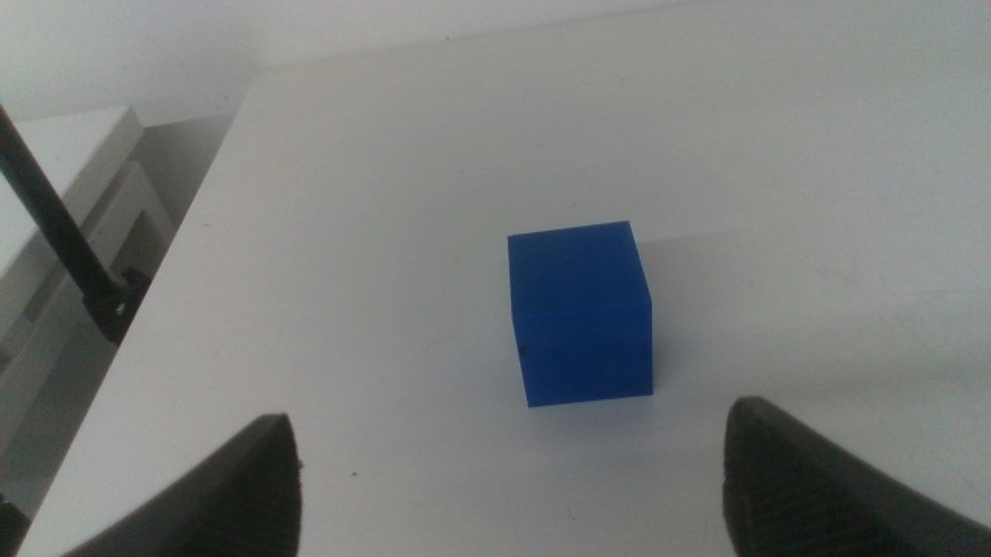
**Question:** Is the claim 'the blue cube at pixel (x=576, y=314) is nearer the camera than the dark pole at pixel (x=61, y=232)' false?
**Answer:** No

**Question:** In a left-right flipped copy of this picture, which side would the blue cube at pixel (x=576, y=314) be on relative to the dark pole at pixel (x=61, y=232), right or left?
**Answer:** Left

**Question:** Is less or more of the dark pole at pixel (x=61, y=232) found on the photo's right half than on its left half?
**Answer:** Less

